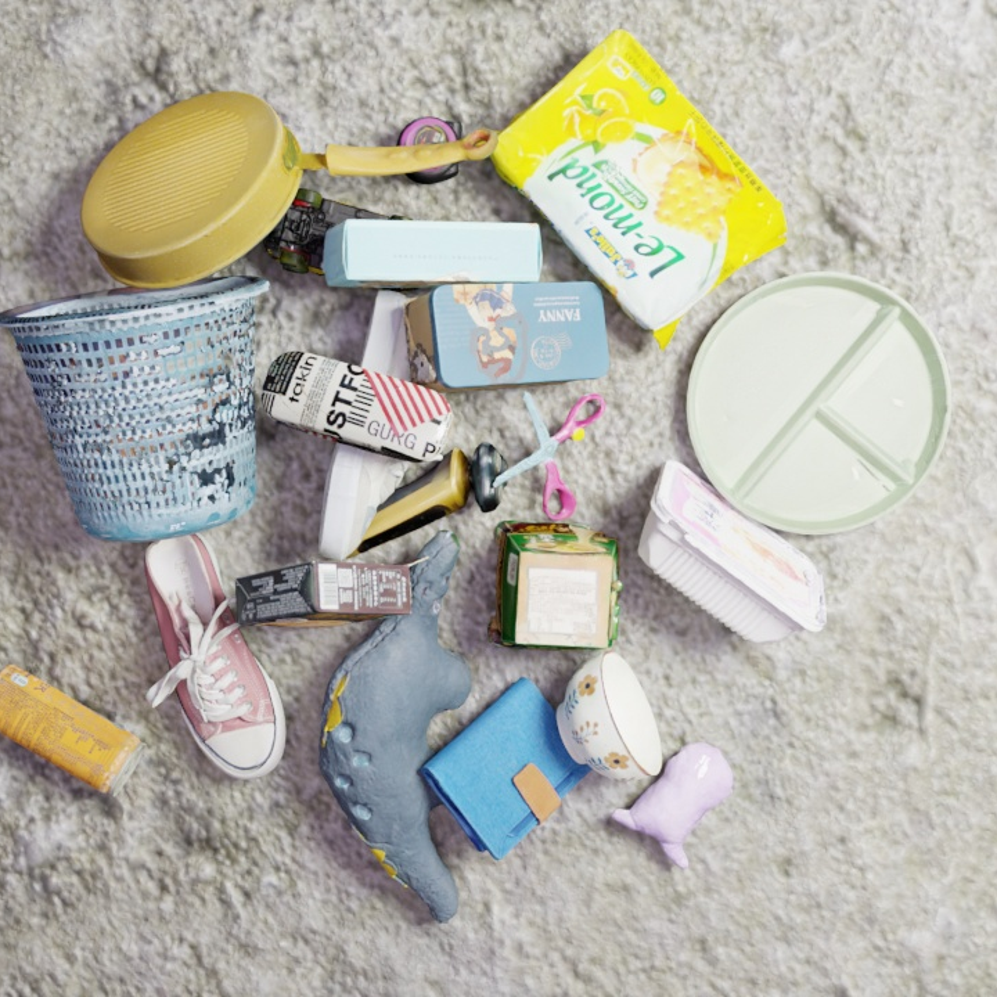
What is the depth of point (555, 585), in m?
1.048
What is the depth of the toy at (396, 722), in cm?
112.2
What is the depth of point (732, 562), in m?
1.057
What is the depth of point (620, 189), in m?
1.063
